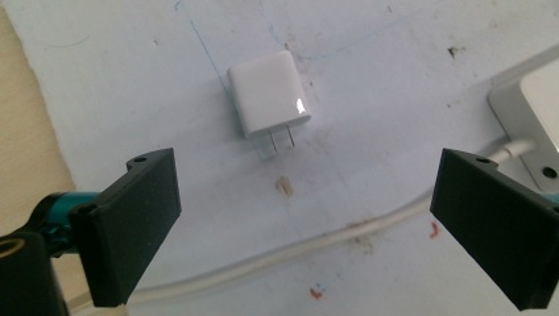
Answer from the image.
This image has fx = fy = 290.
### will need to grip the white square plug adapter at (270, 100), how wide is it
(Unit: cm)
4.6 centimetres.

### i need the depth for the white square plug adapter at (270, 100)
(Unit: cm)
19.2 centimetres.

